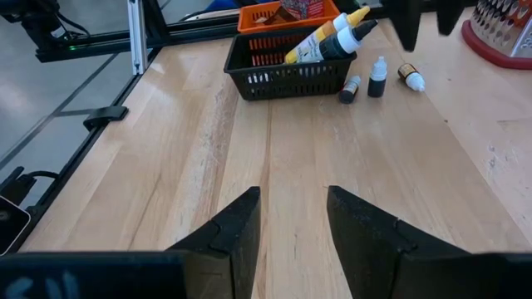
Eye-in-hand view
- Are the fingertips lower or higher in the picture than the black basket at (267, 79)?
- In the picture, the fingertips appear lower than the black basket at (267, 79).
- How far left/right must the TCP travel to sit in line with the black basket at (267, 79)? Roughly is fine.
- It's 1cm left.
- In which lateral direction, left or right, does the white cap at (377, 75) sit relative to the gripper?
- Easy: right.
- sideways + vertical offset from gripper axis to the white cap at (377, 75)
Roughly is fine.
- It's 12cm right and 3cm up.
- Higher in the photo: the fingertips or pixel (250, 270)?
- In the photo, the fingertips appear higher than pixel (250, 270).
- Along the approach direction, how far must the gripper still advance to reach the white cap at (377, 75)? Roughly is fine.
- 23cm more.
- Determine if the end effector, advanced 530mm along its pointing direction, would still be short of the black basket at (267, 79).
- No
